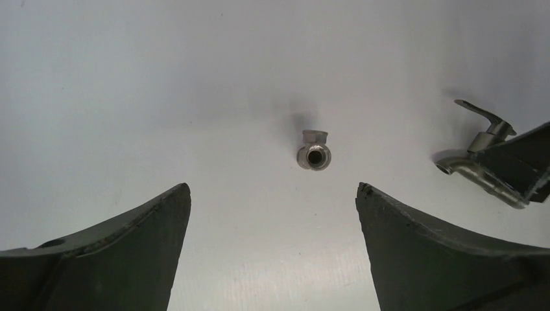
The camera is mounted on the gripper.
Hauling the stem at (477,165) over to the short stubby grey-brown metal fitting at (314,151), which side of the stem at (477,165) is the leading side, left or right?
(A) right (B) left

B

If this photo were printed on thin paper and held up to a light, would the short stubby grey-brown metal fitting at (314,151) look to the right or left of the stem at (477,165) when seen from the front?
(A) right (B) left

B

